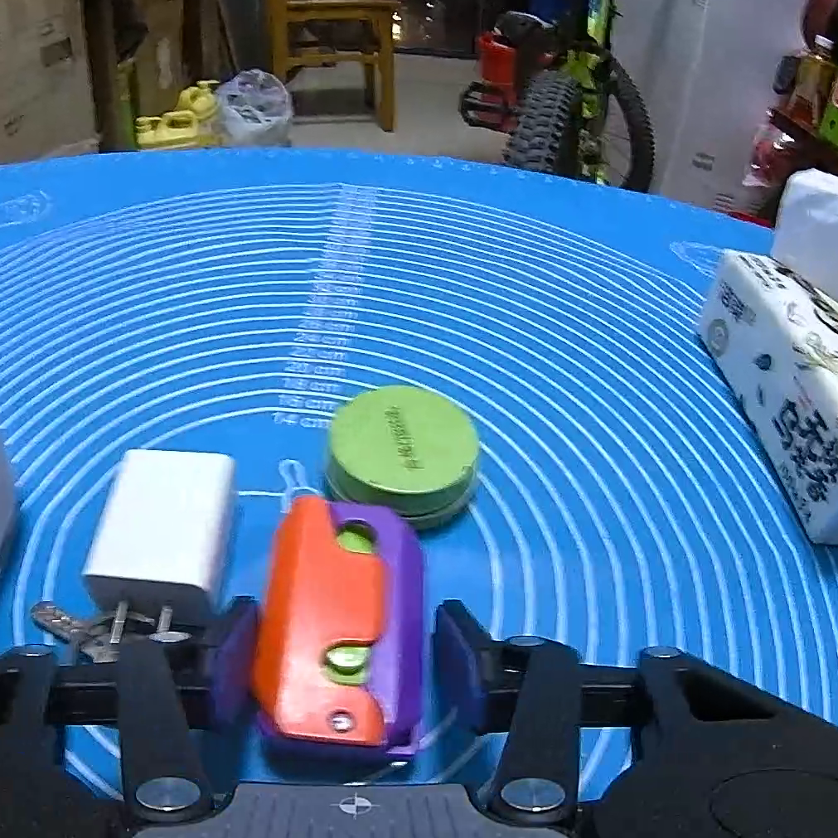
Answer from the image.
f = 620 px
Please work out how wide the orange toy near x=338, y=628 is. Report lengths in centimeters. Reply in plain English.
The orange toy near x=338, y=628 measures 3.6 cm across.
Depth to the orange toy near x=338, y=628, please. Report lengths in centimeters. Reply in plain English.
From the lens, the orange toy near x=338, y=628 is about 12.7 cm away.
